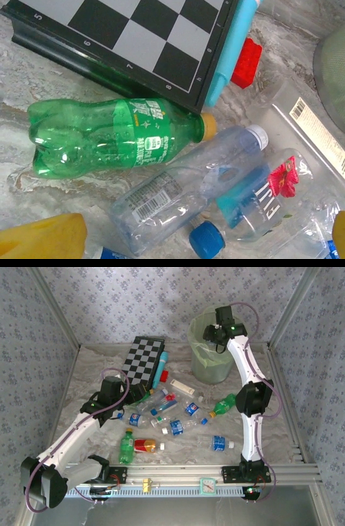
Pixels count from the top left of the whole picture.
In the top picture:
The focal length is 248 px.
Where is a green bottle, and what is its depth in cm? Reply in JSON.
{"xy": [101, 136], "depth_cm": 18.2}
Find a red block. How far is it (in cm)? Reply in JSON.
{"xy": [245, 62], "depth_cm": 32.3}
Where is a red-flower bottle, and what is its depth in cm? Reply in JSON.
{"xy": [270, 193], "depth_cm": 25.7}
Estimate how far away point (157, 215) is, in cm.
19.7
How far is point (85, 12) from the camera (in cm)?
21.6
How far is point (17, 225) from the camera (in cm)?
19.5
